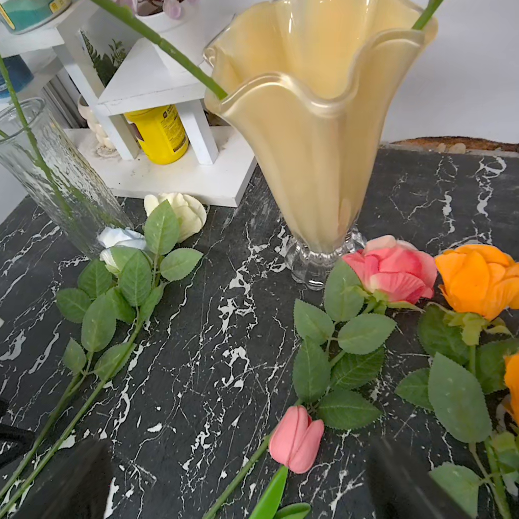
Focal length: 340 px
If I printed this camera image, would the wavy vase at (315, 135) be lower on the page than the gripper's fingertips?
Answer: No.
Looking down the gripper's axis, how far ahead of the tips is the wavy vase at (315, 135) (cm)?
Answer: 15.7 centimeters.
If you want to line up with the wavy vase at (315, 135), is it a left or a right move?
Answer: Right.
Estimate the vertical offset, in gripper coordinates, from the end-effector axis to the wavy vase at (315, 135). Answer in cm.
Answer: 5.8 centimeters up.
